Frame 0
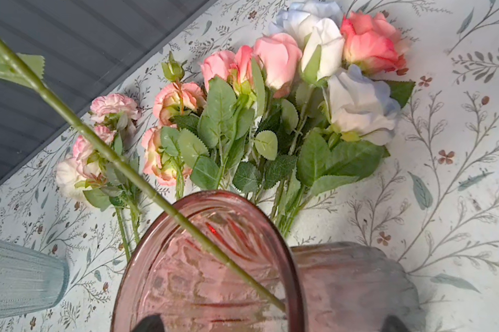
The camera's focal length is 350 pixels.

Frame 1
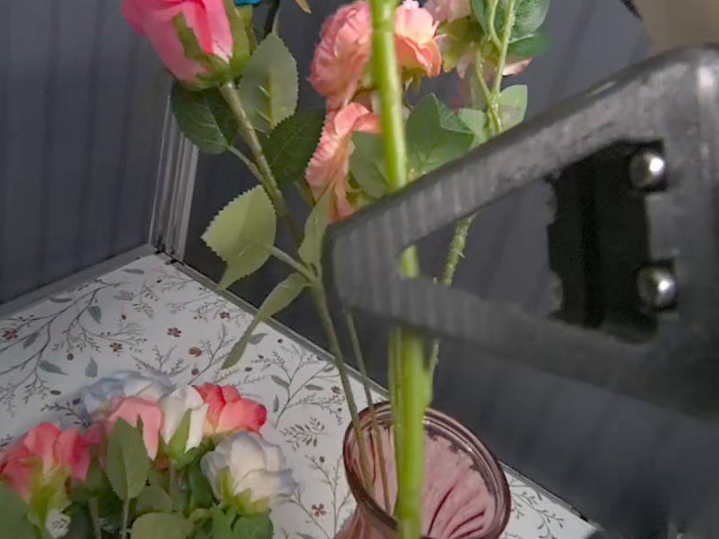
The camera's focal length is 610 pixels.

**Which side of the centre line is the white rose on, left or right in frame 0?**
Right.

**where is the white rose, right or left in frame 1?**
Left.

